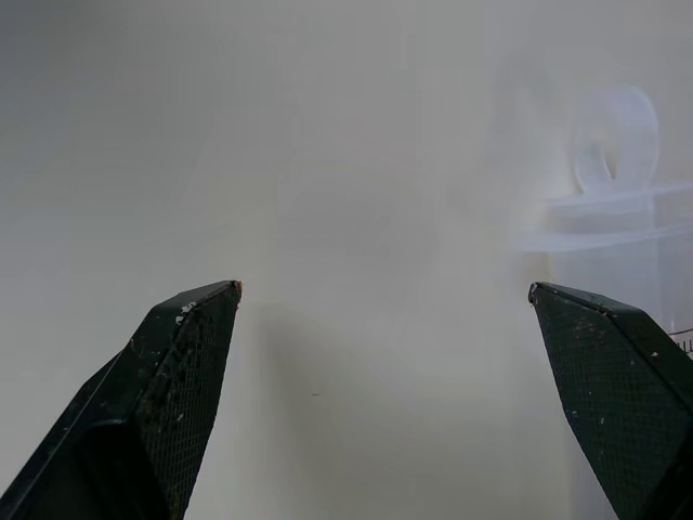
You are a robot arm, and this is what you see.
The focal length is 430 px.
How far off is point (446,311) from whoever took this picture, in cm?
12.8 cm
For the log: distance between point (358,323) and point (486,90), in cm?
7.9 cm
At what distance from the camera does point (486,90) appear, in cm?
12.7 cm
Which one is closer up, point (589,384) or point (290,343)?
Point (589,384)
Given point (358,323) and point (609,320), return the one farther from the camera.
Point (358,323)
